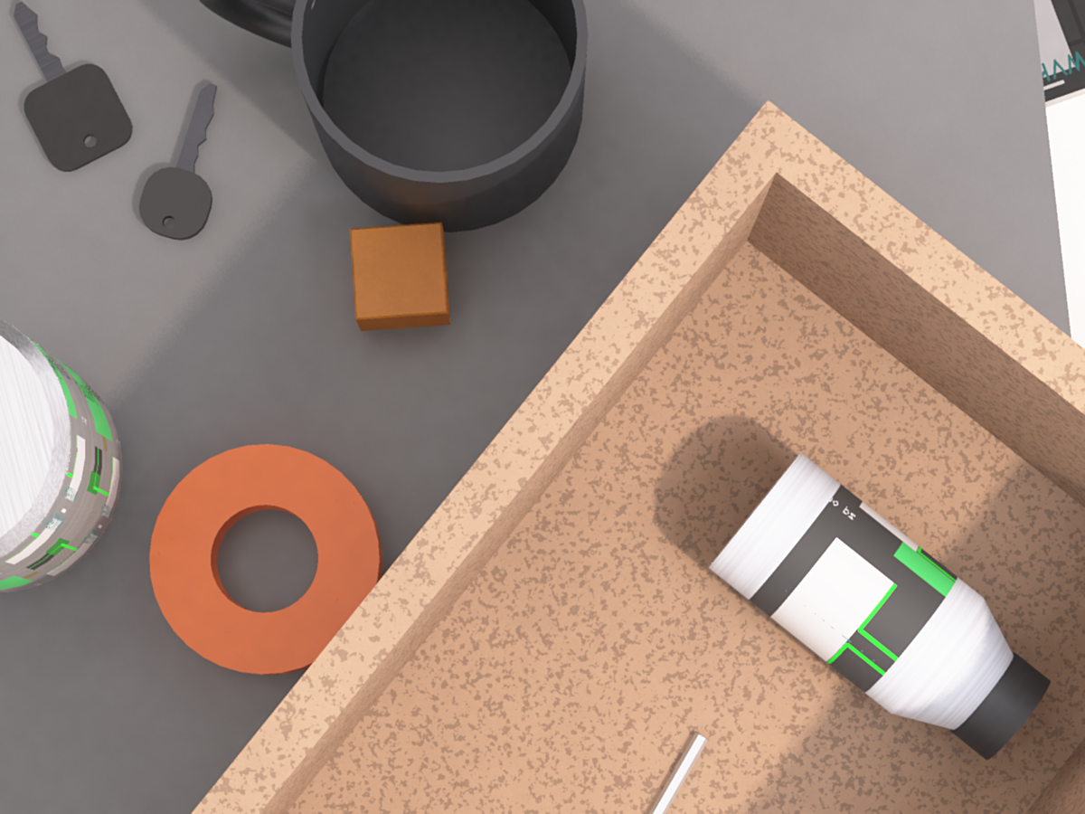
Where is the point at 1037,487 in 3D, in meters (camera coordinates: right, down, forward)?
(0.150, 0.024, 0.914)

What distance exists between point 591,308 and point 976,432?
12.2cm

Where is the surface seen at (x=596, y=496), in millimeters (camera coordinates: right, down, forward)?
(16, 27, 914)

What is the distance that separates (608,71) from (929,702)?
0.712 feet

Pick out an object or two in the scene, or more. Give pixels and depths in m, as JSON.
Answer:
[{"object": "key", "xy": [71, 105], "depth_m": 0.926}]

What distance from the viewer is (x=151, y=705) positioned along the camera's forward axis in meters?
0.910

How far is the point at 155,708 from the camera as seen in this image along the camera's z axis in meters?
0.910

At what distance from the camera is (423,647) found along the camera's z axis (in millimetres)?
909

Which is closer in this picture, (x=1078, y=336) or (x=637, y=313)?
(x=637, y=313)

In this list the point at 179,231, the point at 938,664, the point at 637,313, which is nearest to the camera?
the point at 637,313

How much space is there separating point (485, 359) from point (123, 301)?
112 mm

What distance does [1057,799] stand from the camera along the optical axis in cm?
87.1

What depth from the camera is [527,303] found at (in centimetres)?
92.3

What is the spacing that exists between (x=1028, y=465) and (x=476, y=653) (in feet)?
0.578

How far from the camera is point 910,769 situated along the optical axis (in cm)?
90.5

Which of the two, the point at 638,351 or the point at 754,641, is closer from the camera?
the point at 638,351

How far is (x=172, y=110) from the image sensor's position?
929 mm

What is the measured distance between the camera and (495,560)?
2.992 ft
